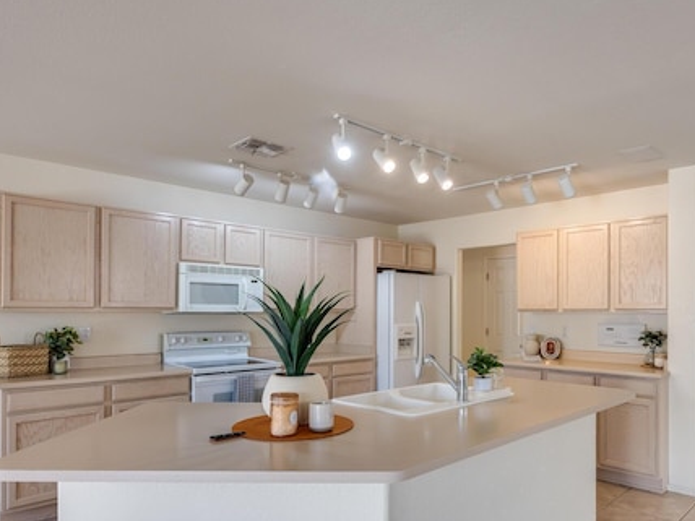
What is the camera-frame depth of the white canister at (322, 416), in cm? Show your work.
Edge pixels: (321, 401), (321, 432)
True size parallel to the image plane ≈ 11.4 cm
Size in pixels = 432 - 401 = 31 px
Focal length ≈ 510 px
Depth = focal length * true size / size in pixels = 510 * 11.4 / 31 = 187.5 cm
